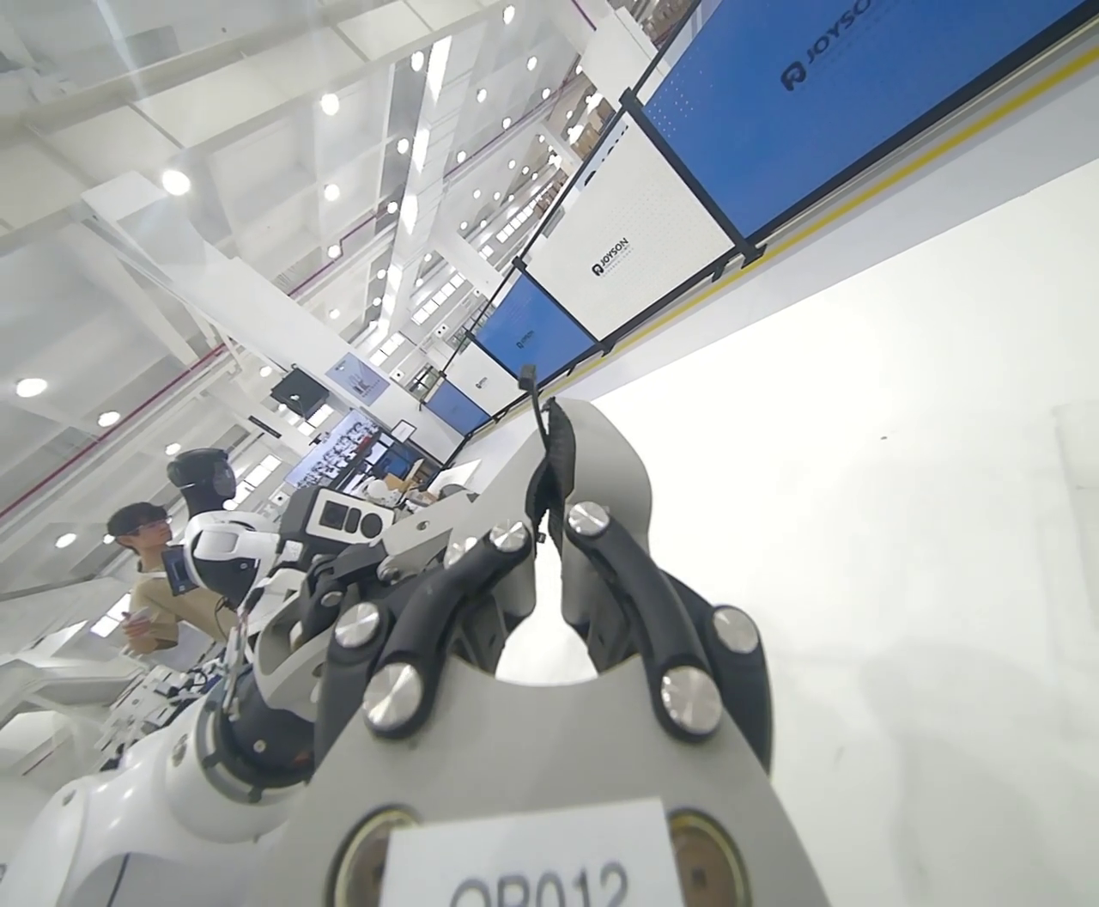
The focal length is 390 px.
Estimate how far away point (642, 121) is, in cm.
184.2
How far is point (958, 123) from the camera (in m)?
1.39
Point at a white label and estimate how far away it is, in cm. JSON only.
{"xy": [608, 855], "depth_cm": 4.4}
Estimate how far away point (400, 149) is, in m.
4.75
